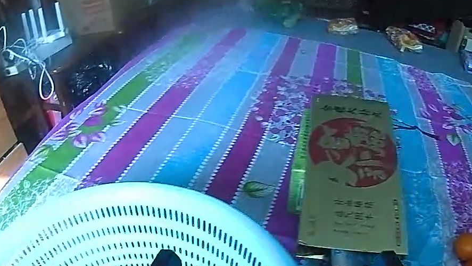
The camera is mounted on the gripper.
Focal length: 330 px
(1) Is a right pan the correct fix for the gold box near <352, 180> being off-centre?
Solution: yes
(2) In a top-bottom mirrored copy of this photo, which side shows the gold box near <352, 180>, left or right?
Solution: right
